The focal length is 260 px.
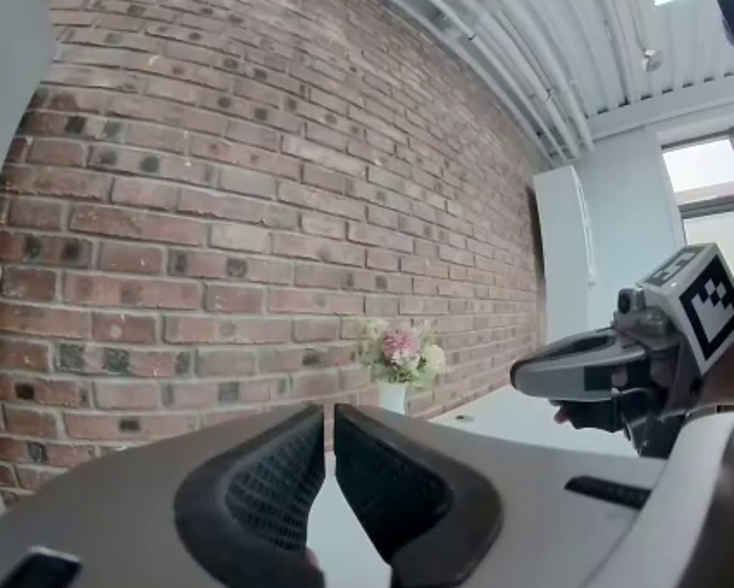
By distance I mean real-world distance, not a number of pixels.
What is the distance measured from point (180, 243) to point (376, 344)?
1.343 ft

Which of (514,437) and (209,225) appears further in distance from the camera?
(514,437)

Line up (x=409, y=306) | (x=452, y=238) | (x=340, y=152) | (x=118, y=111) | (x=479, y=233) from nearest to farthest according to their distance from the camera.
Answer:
(x=118, y=111)
(x=340, y=152)
(x=409, y=306)
(x=452, y=238)
(x=479, y=233)

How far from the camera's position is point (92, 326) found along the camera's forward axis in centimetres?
29.4

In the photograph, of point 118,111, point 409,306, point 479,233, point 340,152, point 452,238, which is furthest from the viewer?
point 479,233

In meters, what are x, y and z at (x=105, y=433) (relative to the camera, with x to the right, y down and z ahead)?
(-0.441, 0.256, 0.293)

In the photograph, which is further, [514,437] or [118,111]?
[514,437]

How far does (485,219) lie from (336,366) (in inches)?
38.44

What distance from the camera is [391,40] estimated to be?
0.846 metres

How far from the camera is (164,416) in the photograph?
36.5 centimetres

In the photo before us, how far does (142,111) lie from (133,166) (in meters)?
0.127

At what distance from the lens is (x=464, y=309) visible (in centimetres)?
98.8

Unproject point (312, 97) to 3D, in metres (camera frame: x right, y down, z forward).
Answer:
(-0.132, -0.528, 0.583)

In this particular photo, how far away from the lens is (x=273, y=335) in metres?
0.507

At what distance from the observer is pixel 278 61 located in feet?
1.695

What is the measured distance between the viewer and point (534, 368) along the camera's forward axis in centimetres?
19.2

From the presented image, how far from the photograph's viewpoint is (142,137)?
1.097ft

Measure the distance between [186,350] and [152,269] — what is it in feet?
0.520

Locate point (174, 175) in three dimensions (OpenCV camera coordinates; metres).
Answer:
(-0.355, -0.223, 0.381)

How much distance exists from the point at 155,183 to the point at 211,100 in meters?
0.231

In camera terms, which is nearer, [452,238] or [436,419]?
[436,419]

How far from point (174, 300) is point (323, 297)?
310 millimetres

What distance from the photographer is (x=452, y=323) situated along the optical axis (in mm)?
928
